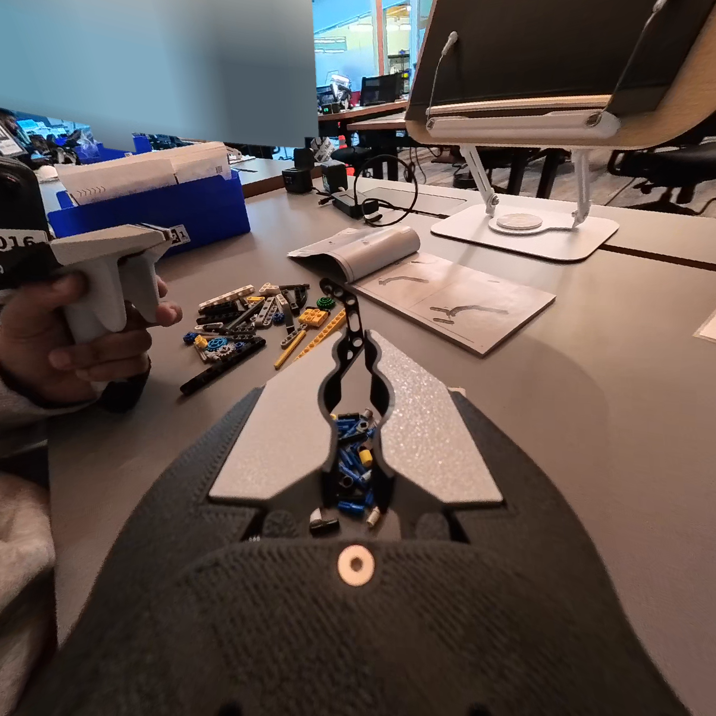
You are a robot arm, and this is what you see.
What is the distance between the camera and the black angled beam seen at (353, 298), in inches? 6.1 inches.
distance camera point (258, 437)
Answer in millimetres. 78 millimetres.
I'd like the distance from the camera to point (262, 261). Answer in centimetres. 47.2 centimetres.
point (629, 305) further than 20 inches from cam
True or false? False.
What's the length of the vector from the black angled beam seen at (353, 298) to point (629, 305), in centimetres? 29.6 centimetres.
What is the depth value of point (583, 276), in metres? 0.337 metres.
